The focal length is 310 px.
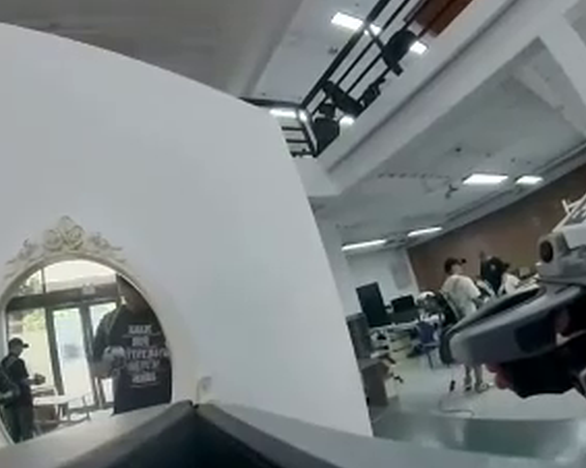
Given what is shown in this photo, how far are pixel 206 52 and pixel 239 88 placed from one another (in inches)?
36.29

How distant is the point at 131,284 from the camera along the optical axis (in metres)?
0.71

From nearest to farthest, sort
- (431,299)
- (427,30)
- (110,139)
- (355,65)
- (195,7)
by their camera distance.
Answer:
1. (110,139)
2. (427,30)
3. (355,65)
4. (195,7)
5. (431,299)

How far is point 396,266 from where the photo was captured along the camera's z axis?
21.174 ft

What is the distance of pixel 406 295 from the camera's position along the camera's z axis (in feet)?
20.61

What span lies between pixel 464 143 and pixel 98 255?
4.12m

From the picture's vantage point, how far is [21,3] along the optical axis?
2.84 metres

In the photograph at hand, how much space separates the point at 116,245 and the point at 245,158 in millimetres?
555

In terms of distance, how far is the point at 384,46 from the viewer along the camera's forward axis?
3020 mm

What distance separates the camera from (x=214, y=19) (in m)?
4.71

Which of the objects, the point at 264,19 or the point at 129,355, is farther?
the point at 264,19

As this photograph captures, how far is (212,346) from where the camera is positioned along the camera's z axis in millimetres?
758

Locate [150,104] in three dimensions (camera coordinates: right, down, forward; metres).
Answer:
(-0.463, -0.459, 0.956)

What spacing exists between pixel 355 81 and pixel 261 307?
3676 millimetres

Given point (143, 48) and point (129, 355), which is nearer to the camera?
point (129, 355)

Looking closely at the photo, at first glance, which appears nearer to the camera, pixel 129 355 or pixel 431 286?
pixel 129 355

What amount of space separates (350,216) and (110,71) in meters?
4.43

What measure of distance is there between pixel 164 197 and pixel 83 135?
323mm

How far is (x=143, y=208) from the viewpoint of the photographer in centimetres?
79.3

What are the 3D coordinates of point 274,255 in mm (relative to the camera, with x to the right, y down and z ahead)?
(-56, 67, 986)

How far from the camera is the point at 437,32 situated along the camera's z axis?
290.8 cm

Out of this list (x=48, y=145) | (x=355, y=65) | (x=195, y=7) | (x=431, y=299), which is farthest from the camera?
(x=431, y=299)

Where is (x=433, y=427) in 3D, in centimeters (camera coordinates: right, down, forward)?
(157.8, 193.5, 300.9)
